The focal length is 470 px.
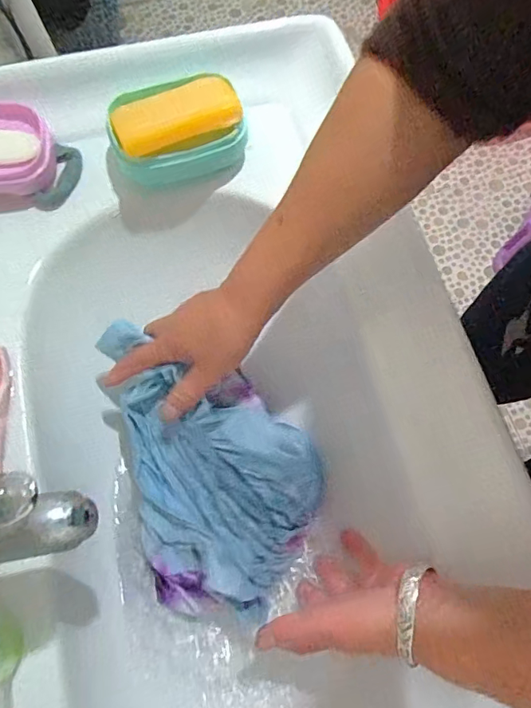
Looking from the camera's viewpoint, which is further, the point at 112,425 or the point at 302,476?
the point at 112,425

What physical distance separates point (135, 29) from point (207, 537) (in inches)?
58.86

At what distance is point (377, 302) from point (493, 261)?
80.2 centimetres

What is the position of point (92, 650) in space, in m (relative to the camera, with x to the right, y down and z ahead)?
(-0.141, 0.243, 0.388)

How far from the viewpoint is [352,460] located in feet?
1.581

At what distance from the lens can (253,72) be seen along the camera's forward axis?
464mm

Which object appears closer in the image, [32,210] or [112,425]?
[32,210]

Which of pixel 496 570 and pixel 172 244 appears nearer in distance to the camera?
pixel 496 570

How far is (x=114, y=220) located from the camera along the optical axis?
447mm

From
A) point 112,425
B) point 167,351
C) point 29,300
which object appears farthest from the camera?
point 112,425

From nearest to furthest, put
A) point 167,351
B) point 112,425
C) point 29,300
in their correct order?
point 167,351
point 29,300
point 112,425

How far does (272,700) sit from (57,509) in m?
0.267

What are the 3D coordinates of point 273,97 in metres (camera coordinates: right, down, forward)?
(0.008, -0.258, 0.477)

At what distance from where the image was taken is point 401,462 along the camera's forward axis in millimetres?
474

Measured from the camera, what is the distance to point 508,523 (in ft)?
1.363

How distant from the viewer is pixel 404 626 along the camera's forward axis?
294 millimetres

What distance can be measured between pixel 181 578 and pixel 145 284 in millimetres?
271

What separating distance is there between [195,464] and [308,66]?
40.0 cm

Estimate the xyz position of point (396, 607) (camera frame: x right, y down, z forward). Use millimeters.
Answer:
(84, 162, 303)

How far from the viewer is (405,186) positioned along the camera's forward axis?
310 mm

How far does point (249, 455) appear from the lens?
1.346 ft

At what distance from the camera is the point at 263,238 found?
0.334 meters

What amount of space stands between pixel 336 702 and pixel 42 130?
55.1 centimetres
